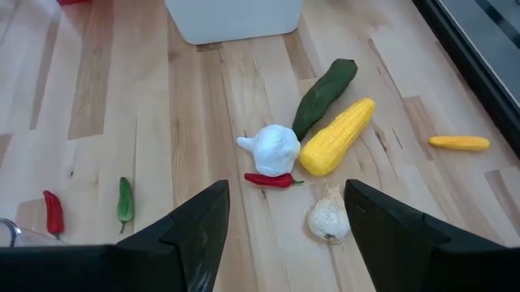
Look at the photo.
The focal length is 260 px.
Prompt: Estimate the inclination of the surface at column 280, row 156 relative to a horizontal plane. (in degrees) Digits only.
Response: 55

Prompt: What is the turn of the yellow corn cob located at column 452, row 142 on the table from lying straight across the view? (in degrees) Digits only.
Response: 6

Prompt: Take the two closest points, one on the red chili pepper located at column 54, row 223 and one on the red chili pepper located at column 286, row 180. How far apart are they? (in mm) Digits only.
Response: 202

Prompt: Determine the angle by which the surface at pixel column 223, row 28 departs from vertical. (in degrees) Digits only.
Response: 4

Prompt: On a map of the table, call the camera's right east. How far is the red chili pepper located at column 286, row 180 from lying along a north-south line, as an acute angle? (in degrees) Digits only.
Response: 86

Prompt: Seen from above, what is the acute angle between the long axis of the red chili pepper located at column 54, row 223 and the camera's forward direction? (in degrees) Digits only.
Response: 23

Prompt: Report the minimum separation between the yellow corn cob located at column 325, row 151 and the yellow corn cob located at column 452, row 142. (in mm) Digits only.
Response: 73

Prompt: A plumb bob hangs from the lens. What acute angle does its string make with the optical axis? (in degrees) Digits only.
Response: 27

